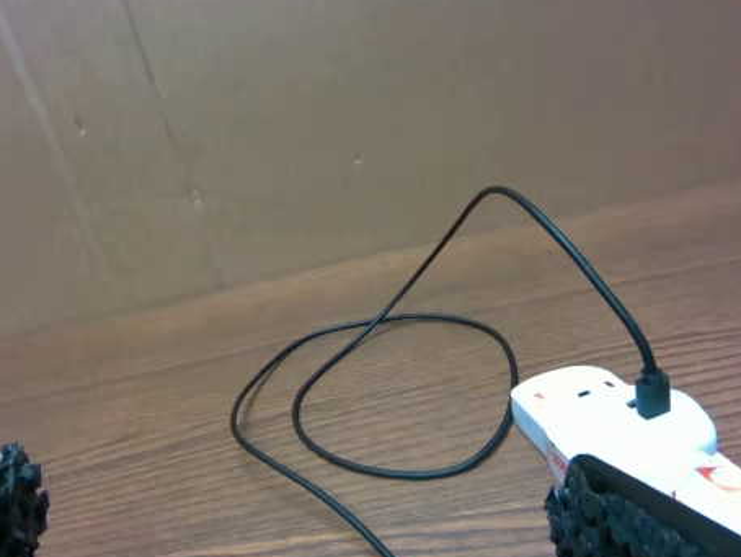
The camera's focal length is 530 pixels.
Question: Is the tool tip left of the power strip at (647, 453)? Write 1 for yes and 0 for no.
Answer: 1

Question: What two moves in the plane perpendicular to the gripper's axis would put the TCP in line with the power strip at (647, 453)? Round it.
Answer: right: 15 cm, down: 9 cm

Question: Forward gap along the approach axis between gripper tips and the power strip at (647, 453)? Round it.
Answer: approximately 11 cm

